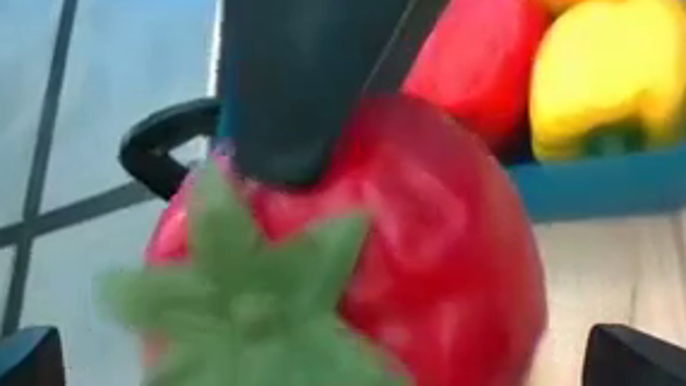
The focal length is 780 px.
> How much distance separates the camera from the surface at column 497, row 240 in cm? Use a full sentence.
The distance between the lens and the surface at column 497, row 240 is 12.2 centimeters.
> How much distance separates the camera from the surface at column 161, row 75 in cm? Use a full sentence.
The distance between the lens and the surface at column 161, row 75 is 204.2 centimeters.
> How much distance separates the camera from the surface at column 281, row 238 in cm? Use a full sentence.
The distance between the lens and the surface at column 281, row 238 is 11.8 centimeters.
> How much distance separates the camera from the surface at column 581, row 101 in cm? Use a full sentence.
The distance between the lens and the surface at column 581, row 101 is 34.3 centimeters.
> How much distance separates the camera from the surface at column 298, row 368 in cm? Use a full sentence.
The distance between the lens and the surface at column 298, row 368 is 11.5 centimeters.
> How much distance separates the camera from the surface at column 267, row 276 in cm? Use a full sentence.
The distance between the lens and the surface at column 267, row 276 is 11.7 centimeters.
> Quick one: depth of the surface at column 130, row 92 in cm? Use a full sentence.
The surface at column 130, row 92 appears at a camera distance of 208.1 centimeters.
